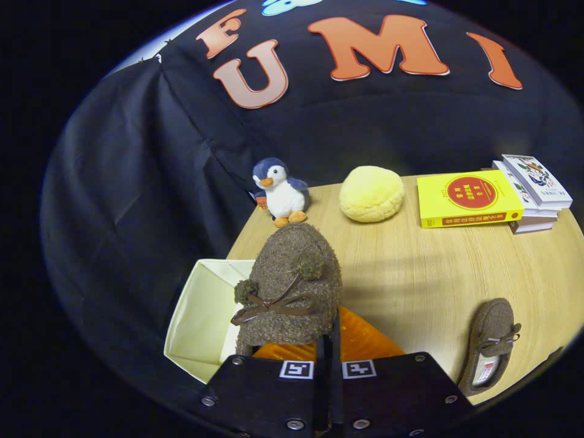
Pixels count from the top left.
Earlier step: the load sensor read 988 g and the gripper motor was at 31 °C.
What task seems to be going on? The gripper seems to be moving a brown slipper, perhaps into or out of the pale box.
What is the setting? A light wooden table in front of a dark cloth backdrop with large letters on it.
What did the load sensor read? 988 g
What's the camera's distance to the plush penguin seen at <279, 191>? About 57.9 centimetres
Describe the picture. A gripper holds a brown slipper with a bow above a wooden table, with a matching slipper, a plush penguin, a round yellow plush, books and a pale box nearby.
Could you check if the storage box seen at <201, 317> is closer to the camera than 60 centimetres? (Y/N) Y
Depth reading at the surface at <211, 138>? About 87.7 centimetres
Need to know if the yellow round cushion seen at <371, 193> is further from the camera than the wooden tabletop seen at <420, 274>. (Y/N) Y
